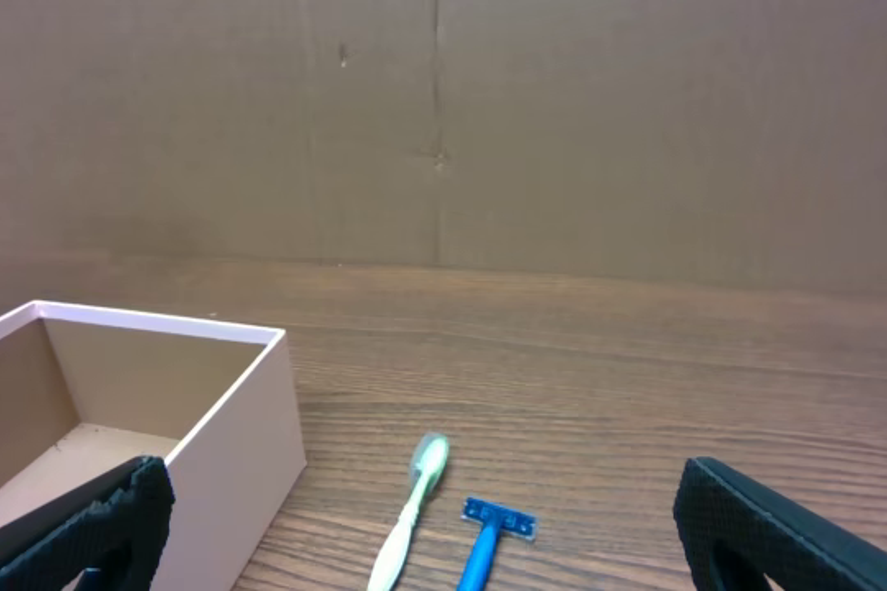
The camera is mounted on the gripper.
Which direction in the camera image, left or right, would you advise sending the gripper so it ends up nearer the blue razor located at (x=498, y=517)?
=> right
Swinging the camera right or left would put the box located at (x=79, y=386) closer to the centre of view. Which is it?
=> left
To open up the sideways distance to the blue razor located at (x=498, y=517), should the arm shift left or right as seen by the wrist camera?
=> left
